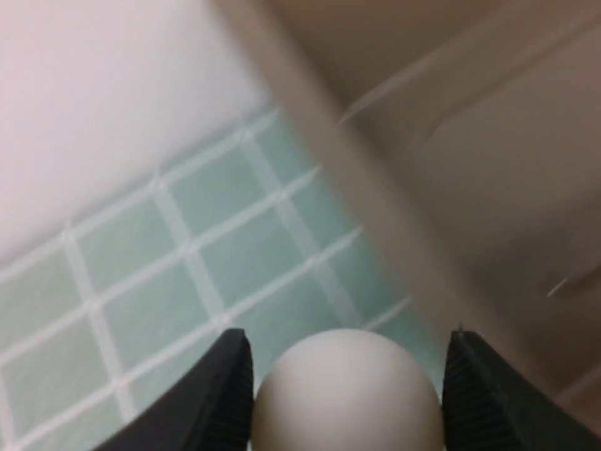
<question>Can you tell me which is farther away, the spot at <123, 114> or the spot at <335, 341>?</question>
<answer>The spot at <123, 114> is deeper.</answer>
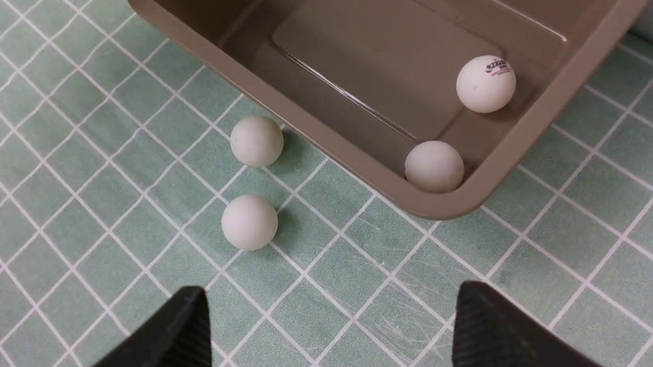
<question>Can you tell me which is farther away, the spot at <17, 155> or the spot at <281, 328>?</question>
<answer>The spot at <17, 155> is deeper.</answer>
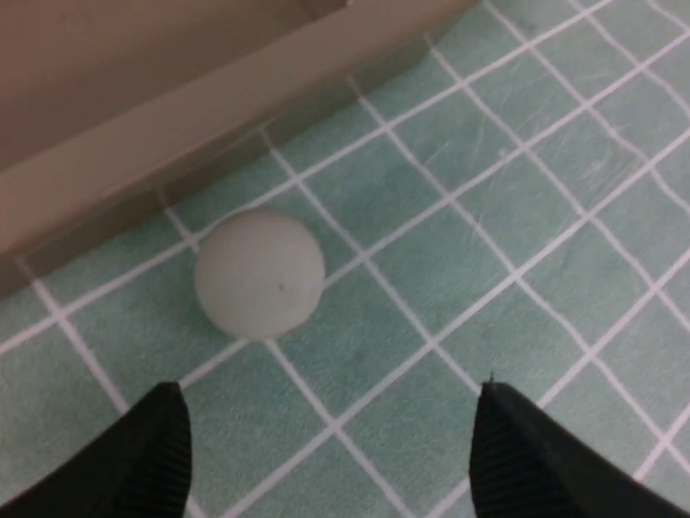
<question>Can you tell me which is farther away, the spot at <154, 283> or the ball at <260, 274>?</question>
<answer>The spot at <154, 283> is deeper.</answer>
